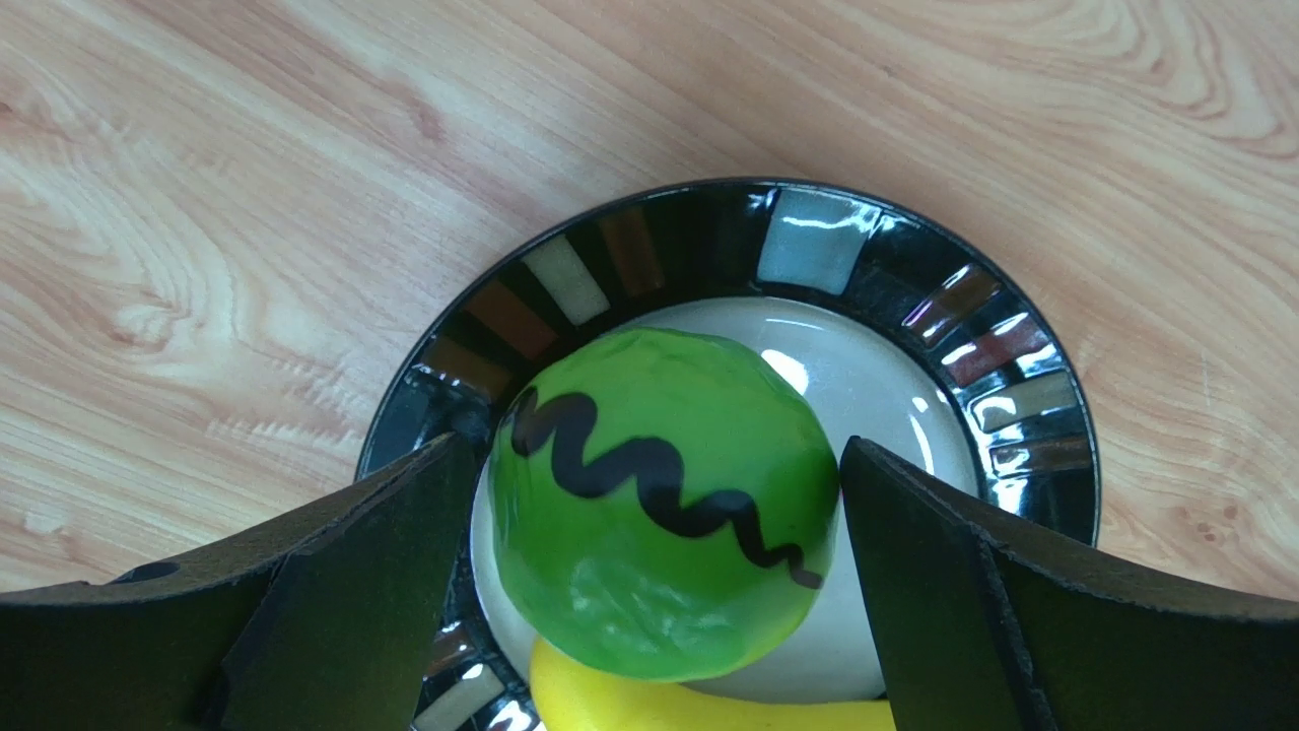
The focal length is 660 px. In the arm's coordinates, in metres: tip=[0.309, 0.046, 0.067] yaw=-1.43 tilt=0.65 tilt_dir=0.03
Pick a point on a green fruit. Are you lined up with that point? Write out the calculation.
Green fruit: at (664, 503)
Spot straight below the gripper: (655, 455)
Offset right in the picture ≈ -0.001 m
Offset up in the picture ≈ 0.004 m
Picture right, in the arm's axes = (cos(yaw), sin(yaw)) = (cos(-1.43), sin(-1.43)) = (0.140, -0.990)
Picture up, in the arm's axes = (-sin(yaw), cos(yaw)) = (0.990, 0.140)
Move = offset right × picture right + offset up × picture up = -0.001 × (0.140, -0.990) + 0.004 × (0.990, 0.140) = (0.004, 0.002) m
Target = tip + move = (0.309, 0.046) + (0.004, 0.002) = (0.313, 0.048) m
Distance to move = √(0.004² + 0.002²) = 0.004 m
Lined up (within 0.02 m)? 0.004 < 0.02, so yes
